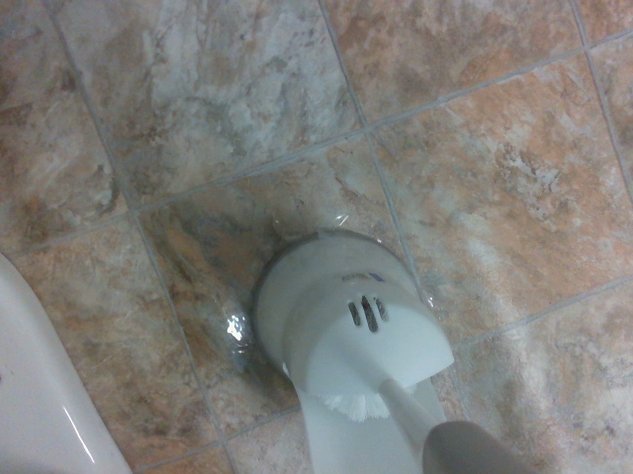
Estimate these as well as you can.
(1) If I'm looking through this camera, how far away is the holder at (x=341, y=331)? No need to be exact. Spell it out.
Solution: Thirty-two centimetres
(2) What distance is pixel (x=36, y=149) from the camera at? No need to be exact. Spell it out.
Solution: Forty-four centimetres
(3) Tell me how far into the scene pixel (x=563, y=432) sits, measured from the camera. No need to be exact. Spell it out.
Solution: Fifty-one centimetres
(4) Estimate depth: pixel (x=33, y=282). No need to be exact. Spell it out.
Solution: Forty-six centimetres
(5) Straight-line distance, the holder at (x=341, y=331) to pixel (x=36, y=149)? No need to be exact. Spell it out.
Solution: Twenty-seven centimetres
